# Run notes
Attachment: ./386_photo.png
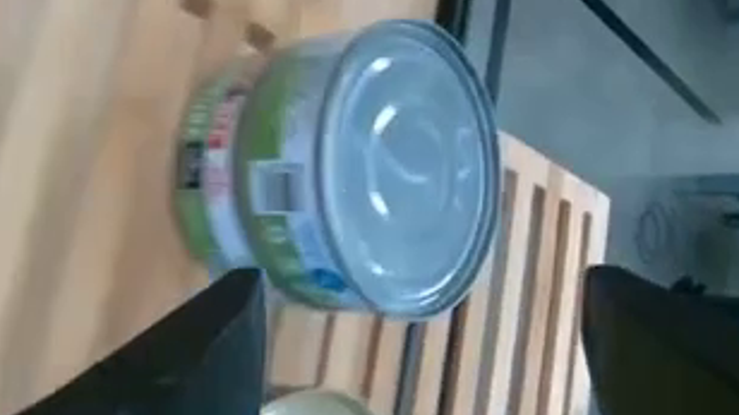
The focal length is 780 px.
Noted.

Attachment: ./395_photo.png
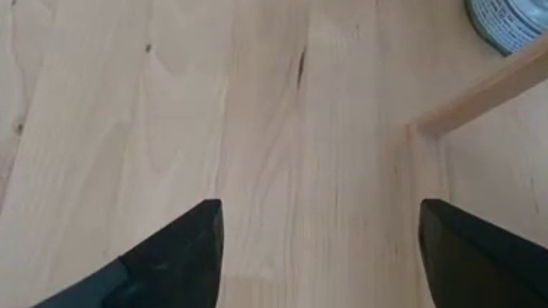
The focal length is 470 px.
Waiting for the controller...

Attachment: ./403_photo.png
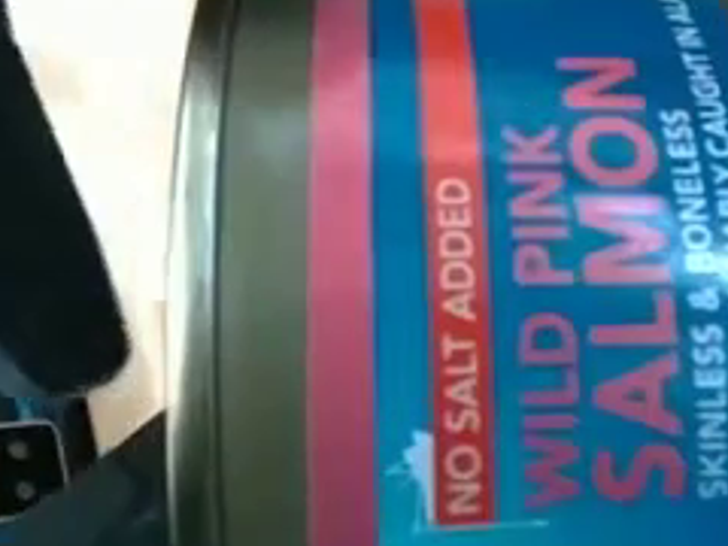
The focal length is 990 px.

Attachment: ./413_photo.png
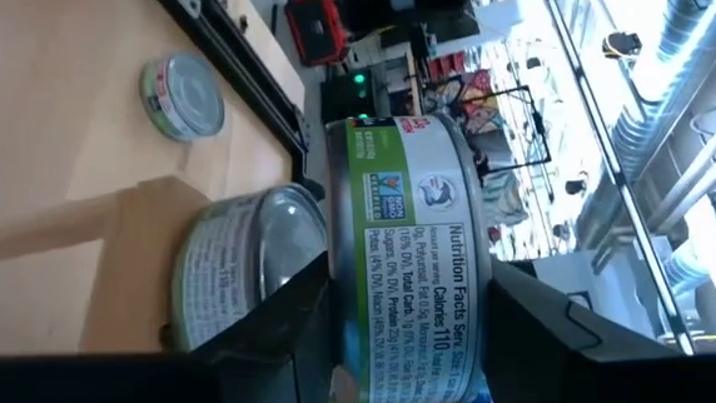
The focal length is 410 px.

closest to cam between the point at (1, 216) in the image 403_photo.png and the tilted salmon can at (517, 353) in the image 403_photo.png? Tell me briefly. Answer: The tilted salmon can at (517, 353) in the image 403_photo.png is closer.
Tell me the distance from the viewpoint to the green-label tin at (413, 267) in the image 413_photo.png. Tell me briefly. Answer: It's 8.5 centimetres away.
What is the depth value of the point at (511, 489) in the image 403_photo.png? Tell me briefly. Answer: It's about 6.2 centimetres away.
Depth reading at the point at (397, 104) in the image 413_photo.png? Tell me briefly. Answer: Roughly 376.1 centimetres.
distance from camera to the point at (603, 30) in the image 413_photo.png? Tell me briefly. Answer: The point at (603, 30) in the image 413_photo.png sits about 390.9 centimetres away.
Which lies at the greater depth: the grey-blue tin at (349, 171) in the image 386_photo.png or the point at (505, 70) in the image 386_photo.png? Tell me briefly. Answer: The point at (505, 70) in the image 386_photo.png.
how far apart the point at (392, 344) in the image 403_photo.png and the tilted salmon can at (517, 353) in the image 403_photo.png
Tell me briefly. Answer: Estimated: 0.8 centimetres.
